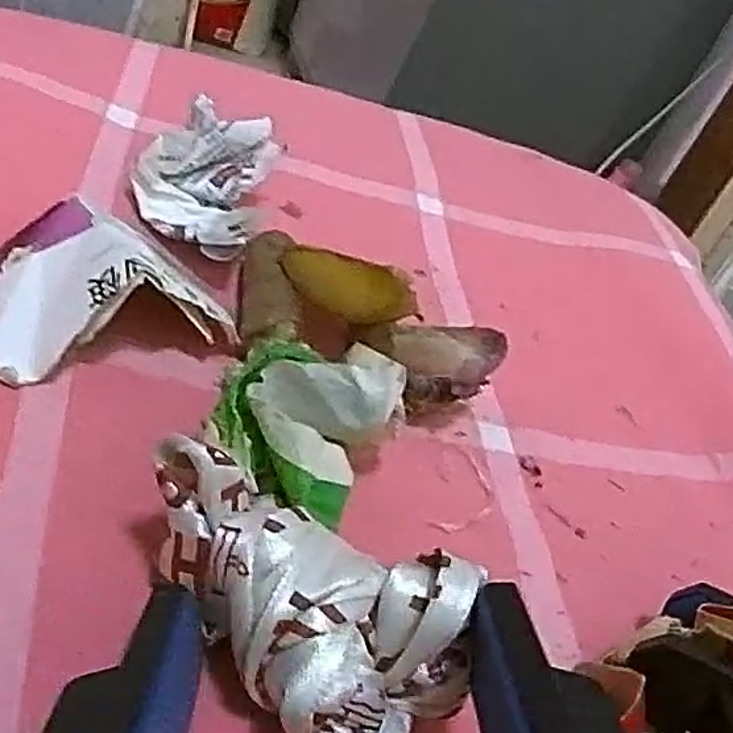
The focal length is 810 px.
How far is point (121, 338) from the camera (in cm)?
17.0
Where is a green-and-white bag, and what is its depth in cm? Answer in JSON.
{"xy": [310, 423], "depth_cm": 14.3}
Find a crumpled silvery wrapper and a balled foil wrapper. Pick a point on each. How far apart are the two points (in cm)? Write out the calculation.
Crumpled silvery wrapper: pixel (323, 634), depth ≈ 10.8 cm
Balled foil wrapper: pixel (205, 173), depth ≈ 20.4 cm
Difference in the image plane ≈ 9.6 cm
Depth difference = 20.4 - 10.8 = 9.6 cm
Straight-line distance = sqrt(difference in the image plane^2 + depth difference^2) = sqrt(9.6^2 + 9.6^2) = 13.6 cm
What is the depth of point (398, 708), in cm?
11.1
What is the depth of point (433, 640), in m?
0.108
